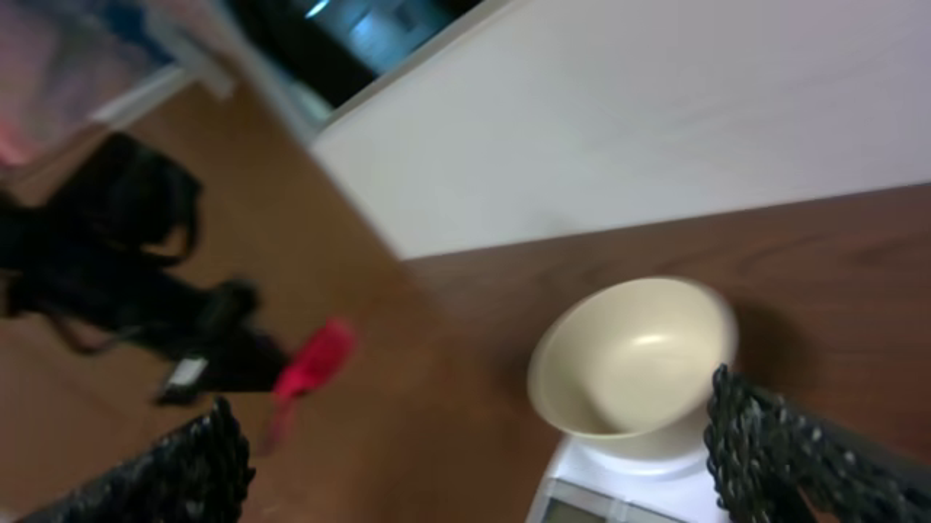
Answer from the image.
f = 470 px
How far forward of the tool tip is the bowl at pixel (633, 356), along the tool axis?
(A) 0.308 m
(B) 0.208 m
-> (A) 0.308 m
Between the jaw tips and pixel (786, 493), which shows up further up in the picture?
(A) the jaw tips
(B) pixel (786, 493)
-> (A) the jaw tips
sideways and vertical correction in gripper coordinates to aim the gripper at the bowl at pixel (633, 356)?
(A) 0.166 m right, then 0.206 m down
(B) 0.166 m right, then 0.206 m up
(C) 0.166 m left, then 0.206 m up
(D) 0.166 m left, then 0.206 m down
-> (A) 0.166 m right, then 0.206 m down
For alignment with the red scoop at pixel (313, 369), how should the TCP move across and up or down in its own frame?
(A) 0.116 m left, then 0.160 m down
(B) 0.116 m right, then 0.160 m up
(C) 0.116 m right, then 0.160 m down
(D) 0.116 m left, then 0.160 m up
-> (A) 0.116 m left, then 0.160 m down
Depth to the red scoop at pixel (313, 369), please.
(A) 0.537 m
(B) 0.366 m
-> (B) 0.366 m
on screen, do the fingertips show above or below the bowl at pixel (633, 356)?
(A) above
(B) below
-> (B) below
